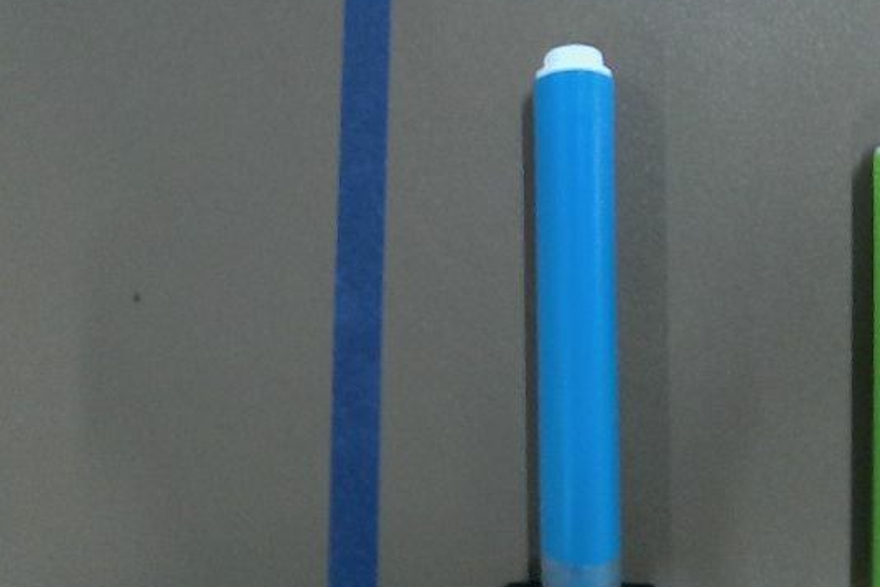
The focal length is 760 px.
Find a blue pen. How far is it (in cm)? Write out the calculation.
Position in the image: (579, 348)
Opposite edges: (537, 329), (617, 327)
Span in the image = sqrt((617 - 537)**2 + (329 - 327)**2) = 80 px
Real span ~ 1.6 cm
Distance from the camera = focal length * real span / span in the image = 760 * 1.6 / 80 = 15.2 cm
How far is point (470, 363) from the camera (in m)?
0.157
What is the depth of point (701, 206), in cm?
15.8
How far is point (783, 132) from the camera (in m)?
0.159
